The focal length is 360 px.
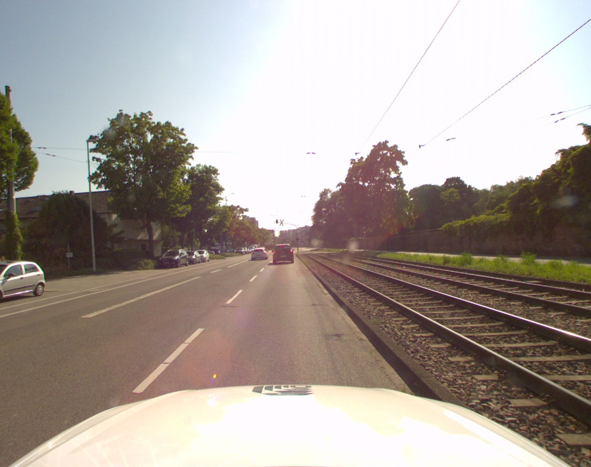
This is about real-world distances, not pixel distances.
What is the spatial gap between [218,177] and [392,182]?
2887 centimetres

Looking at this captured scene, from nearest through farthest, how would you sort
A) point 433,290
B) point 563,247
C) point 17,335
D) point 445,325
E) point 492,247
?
point 445,325 < point 17,335 < point 433,290 < point 563,247 < point 492,247

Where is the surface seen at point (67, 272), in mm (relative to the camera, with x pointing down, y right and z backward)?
(2942, -17447, -26527)

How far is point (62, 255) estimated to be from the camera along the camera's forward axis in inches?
1078

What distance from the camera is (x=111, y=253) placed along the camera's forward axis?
33.6m

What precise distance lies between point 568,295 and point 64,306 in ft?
43.7

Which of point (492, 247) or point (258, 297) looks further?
point (492, 247)

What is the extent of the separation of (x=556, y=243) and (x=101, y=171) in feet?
115

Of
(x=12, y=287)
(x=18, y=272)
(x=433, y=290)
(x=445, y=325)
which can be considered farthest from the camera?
(x=18, y=272)

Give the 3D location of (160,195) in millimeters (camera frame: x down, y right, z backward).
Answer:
(-3417, -12545, -32732)

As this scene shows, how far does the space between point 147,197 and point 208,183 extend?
1361 centimetres

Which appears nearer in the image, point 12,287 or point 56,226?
point 12,287

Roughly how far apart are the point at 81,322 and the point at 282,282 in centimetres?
814

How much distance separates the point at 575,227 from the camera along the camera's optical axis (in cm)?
1878

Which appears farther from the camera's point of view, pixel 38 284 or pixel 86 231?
pixel 86 231

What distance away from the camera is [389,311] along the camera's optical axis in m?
7.73

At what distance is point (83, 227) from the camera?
28.4 meters

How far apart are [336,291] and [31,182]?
19.8 meters

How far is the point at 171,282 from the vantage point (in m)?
15.5

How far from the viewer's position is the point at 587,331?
576cm

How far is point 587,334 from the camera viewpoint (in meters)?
5.56

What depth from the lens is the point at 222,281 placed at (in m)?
15.1

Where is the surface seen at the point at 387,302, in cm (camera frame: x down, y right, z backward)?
(166, 221, -887)
